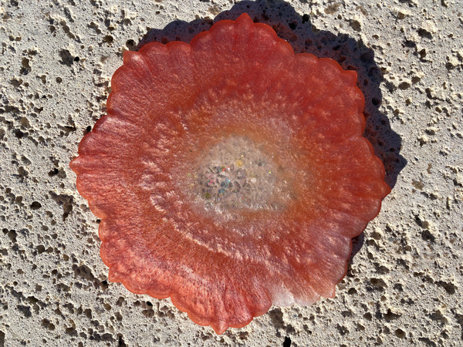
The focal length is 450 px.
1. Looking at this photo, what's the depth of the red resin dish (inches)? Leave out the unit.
6.2
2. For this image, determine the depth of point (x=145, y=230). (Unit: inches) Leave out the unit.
6.2
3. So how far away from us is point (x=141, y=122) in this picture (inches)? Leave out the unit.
6.2
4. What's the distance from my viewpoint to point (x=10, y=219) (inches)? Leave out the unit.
6.9
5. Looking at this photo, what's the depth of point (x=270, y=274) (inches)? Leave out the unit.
6.2
